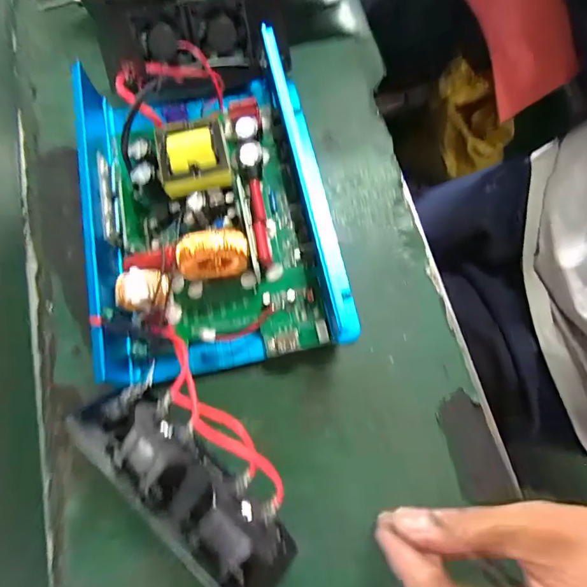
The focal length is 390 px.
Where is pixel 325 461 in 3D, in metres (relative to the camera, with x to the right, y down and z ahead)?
(0.020, 0.104, 0.245)

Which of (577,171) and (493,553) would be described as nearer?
(493,553)

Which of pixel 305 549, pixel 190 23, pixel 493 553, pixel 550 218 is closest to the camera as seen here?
pixel 493 553

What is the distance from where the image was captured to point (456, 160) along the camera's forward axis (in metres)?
1.020

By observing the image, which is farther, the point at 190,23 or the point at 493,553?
the point at 190,23

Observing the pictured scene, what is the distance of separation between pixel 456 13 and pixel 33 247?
0.898 meters

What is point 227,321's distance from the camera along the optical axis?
9.99 inches

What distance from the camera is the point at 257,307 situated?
255mm

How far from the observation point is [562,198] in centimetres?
36.7

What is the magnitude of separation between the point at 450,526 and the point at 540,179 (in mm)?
345

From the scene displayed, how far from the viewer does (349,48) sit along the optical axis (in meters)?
0.337

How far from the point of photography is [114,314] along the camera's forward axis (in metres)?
0.222

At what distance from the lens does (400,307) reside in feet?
0.930

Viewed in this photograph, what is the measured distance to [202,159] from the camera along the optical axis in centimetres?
25.0

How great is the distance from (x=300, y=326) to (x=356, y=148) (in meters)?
0.155

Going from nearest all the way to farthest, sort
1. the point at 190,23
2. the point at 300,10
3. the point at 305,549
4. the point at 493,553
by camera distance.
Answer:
the point at 493,553 → the point at 305,549 → the point at 190,23 → the point at 300,10

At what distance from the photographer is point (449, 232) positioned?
393mm

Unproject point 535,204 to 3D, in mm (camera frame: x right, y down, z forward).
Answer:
(234, -86, 381)

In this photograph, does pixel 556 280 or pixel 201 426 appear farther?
pixel 556 280

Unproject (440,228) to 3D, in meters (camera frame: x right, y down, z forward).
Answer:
(0.147, -0.065, 0.397)

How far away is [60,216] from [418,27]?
82.4 centimetres

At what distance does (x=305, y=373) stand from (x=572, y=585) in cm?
16.0

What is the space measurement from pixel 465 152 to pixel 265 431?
996mm
